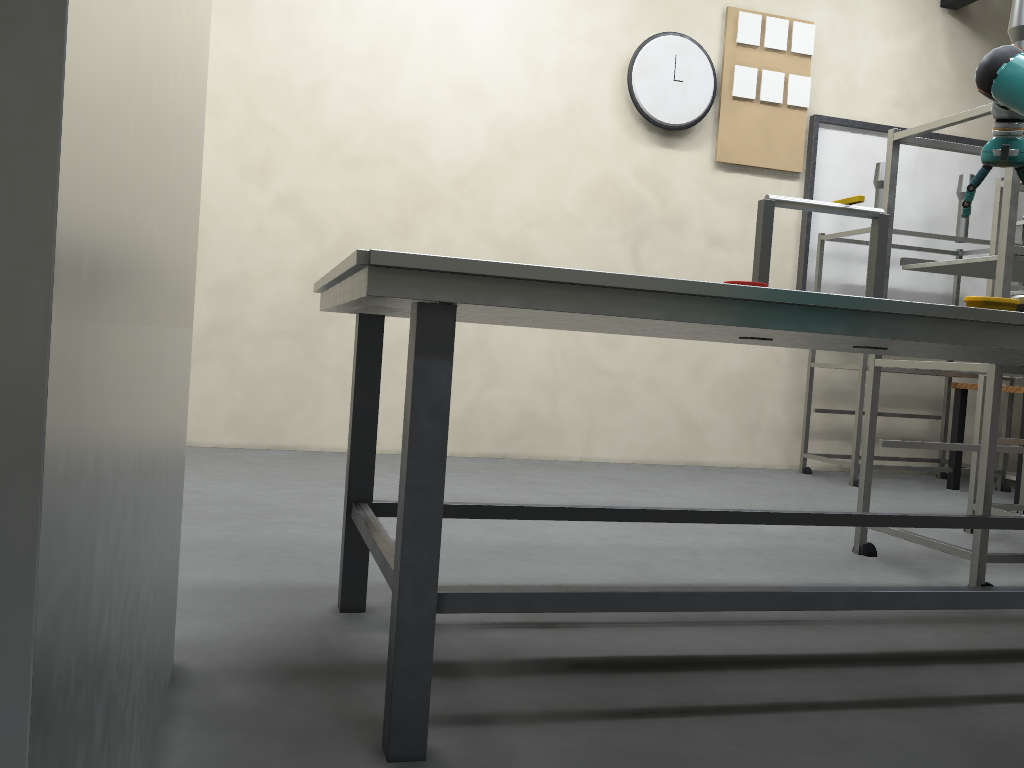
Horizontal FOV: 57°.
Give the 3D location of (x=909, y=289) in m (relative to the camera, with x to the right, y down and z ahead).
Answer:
(3.052, -0.726, 7.214)

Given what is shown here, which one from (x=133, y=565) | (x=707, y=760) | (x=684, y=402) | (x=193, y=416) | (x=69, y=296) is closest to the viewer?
(x=69, y=296)

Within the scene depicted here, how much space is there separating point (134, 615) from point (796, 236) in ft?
21.262

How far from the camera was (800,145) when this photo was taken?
22.638ft

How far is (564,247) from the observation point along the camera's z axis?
649.8cm

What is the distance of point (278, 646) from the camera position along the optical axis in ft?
7.307

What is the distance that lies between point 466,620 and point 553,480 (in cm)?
299.2

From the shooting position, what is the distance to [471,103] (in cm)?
627.3

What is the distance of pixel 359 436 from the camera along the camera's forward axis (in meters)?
2.523

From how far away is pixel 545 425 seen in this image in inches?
257.00

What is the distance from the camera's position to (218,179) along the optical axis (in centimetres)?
587.1

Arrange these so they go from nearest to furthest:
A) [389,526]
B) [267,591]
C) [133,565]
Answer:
1. [133,565]
2. [267,591]
3. [389,526]

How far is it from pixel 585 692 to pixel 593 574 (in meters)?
1.136

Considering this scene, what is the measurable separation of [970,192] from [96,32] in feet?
5.882

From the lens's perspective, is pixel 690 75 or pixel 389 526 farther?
pixel 690 75

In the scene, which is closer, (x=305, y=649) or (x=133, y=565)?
(x=133, y=565)

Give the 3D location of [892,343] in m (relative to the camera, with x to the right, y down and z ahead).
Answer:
(0.816, -0.087, 2.015)

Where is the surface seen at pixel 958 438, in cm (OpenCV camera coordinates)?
(306.8, 37.4, 645.6)

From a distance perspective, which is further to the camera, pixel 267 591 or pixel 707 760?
pixel 267 591

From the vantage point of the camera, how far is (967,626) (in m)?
2.856

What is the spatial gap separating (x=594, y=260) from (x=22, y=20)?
19.931 ft

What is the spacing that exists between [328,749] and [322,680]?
1.142 feet

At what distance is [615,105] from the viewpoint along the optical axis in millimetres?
6544
